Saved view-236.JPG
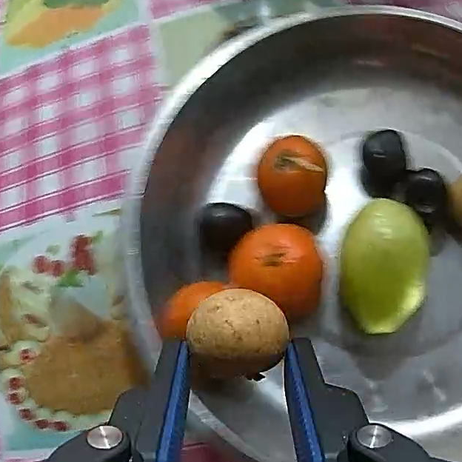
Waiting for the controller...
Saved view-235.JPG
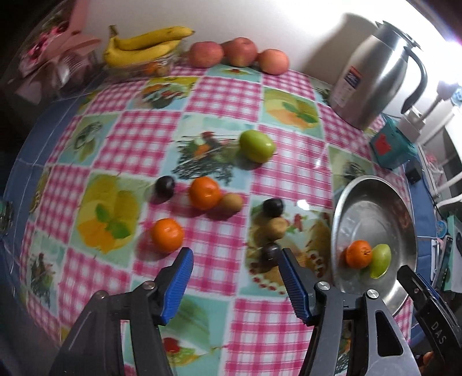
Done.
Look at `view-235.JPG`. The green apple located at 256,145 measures forty-eight millimetres across.
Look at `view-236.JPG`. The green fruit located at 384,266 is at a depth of one hundred sixty-two millimetres.
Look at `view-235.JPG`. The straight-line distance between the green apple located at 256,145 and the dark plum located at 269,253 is one hundred twenty-five millimetres.
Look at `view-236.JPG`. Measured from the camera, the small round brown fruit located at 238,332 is one hundred ten millimetres away.
